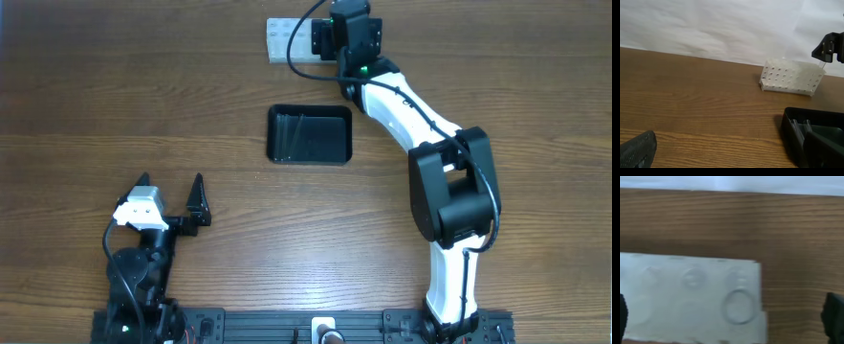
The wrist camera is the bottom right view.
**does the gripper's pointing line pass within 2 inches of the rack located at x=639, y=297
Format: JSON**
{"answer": false}

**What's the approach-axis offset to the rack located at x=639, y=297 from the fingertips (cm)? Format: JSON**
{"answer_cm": 3.1}

